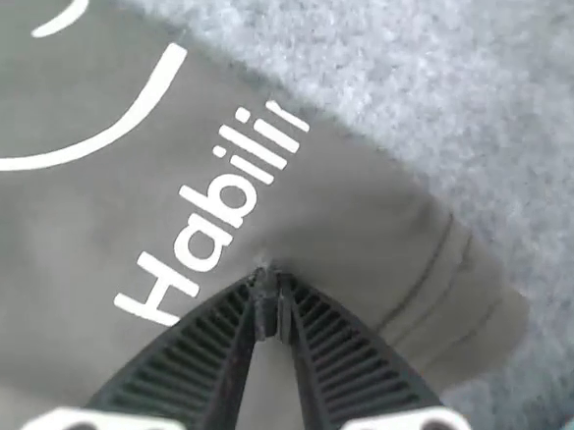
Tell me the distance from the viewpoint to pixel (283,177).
0.125 m

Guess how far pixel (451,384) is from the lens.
0.137 m

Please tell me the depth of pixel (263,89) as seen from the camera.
0.122 m

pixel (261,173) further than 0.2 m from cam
nope

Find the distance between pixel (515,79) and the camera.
0.126 m

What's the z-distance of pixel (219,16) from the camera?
0.117 m

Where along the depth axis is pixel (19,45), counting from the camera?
0.112 m

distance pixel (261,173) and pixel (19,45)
0.068 m

